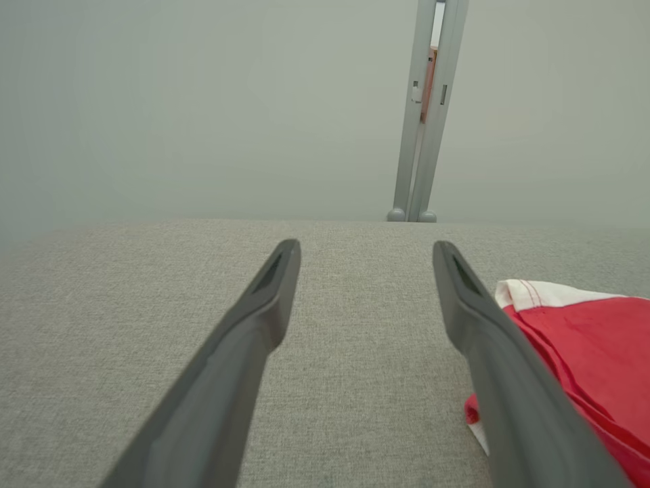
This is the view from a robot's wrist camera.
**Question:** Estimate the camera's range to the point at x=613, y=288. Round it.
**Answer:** The camera is 11 inches from the point at x=613, y=288.

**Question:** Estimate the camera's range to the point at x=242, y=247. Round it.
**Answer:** The camera is 14 inches from the point at x=242, y=247.

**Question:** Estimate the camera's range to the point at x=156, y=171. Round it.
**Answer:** The camera is 27 inches from the point at x=156, y=171.

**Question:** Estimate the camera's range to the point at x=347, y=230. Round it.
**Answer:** The camera is 15 inches from the point at x=347, y=230.

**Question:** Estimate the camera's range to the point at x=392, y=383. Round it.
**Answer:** The camera is 8 inches from the point at x=392, y=383.

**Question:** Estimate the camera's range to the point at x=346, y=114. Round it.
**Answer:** The camera is 24 inches from the point at x=346, y=114.

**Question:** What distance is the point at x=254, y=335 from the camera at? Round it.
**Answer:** About 3 inches.

